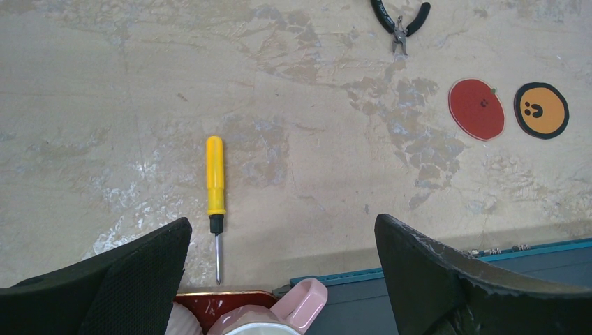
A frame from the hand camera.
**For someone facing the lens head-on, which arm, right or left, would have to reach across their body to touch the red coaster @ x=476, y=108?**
right

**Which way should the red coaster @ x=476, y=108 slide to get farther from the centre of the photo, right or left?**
right

